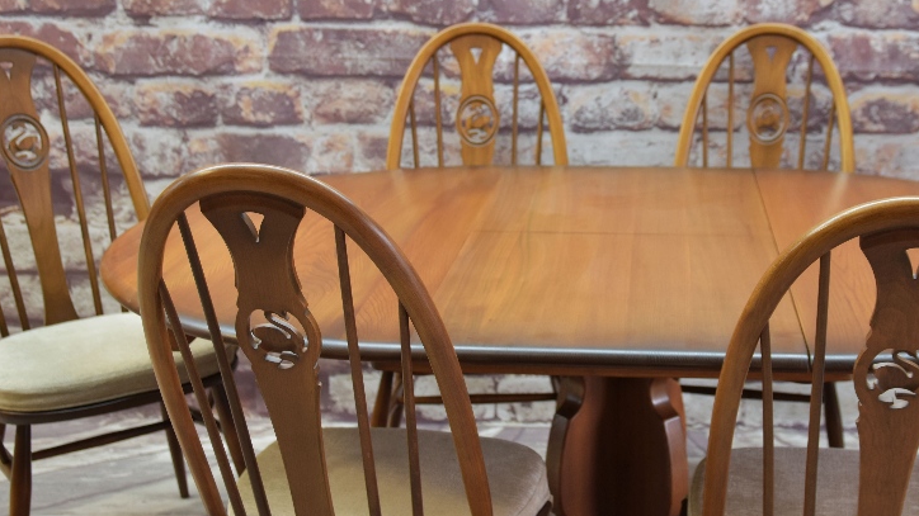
Question: How far back from the lens is the chair back upright @ (x=895, y=401), in m?
Answer: Somewhere near 1.61 metres.

Question: Give the depth of the beige seat cushion @ (x=396, y=503) relative to the camera. I need it in m.
Answer: I'd estimate 1.81 metres.

Question: Please give distance of the chair back upright @ (x=895, y=401) from the beige seat cushion @ (x=396, y=503). I need it in m.
Answer: Around 0.65 metres, point to point.

